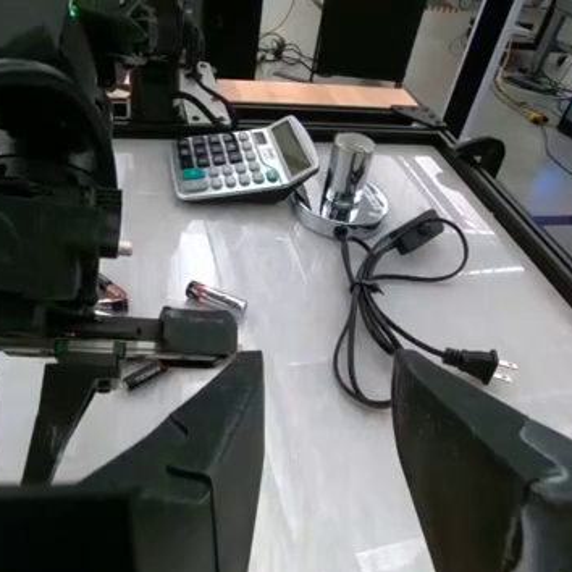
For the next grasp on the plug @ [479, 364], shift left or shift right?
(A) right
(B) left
(A) right
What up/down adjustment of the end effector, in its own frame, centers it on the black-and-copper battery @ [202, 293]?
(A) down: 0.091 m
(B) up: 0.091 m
(A) down: 0.091 m
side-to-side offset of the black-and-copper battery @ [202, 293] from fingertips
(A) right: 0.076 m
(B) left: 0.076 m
(B) left: 0.076 m
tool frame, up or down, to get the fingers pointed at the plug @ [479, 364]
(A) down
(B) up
(A) down
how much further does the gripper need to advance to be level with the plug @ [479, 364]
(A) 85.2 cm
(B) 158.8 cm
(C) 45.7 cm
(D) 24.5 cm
(D) 24.5 cm
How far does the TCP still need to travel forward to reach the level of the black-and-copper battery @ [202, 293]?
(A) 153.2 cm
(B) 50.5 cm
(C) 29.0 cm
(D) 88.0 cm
(C) 29.0 cm
